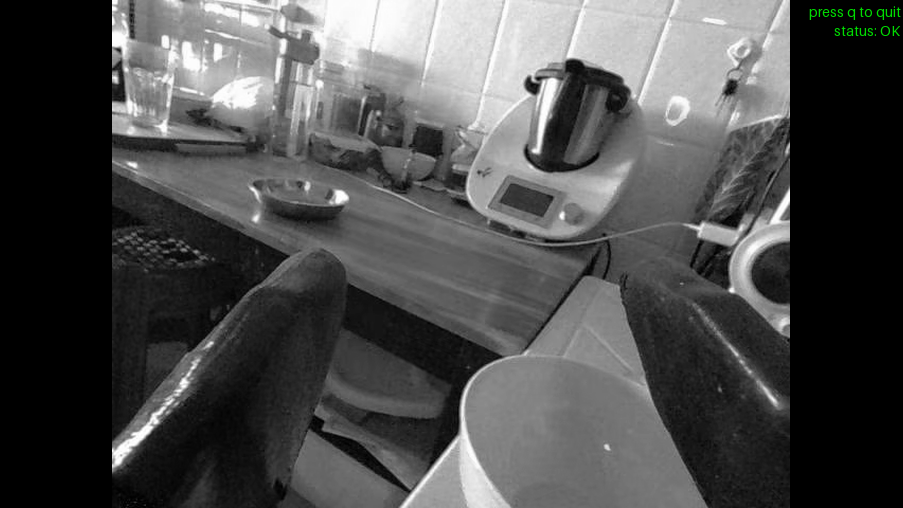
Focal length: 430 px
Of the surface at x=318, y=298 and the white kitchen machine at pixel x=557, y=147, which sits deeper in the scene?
Looking at the surface at x=318, y=298 and the white kitchen machine at pixel x=557, y=147, the one further back is the white kitchen machine at pixel x=557, y=147.
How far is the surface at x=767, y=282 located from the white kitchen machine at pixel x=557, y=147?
The real-world distance between the surface at x=767, y=282 and the white kitchen machine at pixel x=557, y=147 is approximately 38.8 centimeters.
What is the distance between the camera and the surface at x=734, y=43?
From the look of it, the surface at x=734, y=43 is 80.9 centimeters from the camera.
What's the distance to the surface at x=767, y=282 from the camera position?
The z-distance from the camera to the surface at x=767, y=282 is 53.5 centimeters.
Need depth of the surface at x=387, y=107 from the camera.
The scene depth at the surface at x=387, y=107 is 113.2 centimeters.
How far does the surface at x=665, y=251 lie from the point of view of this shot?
The camera sees the surface at x=665, y=251 at a depth of 90.4 centimeters.
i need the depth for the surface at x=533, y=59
The camera's distance to the surface at x=533, y=59 comes out to 97.8 centimeters.
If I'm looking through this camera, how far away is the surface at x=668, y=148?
The scene depth at the surface at x=668, y=148 is 88.8 centimeters.
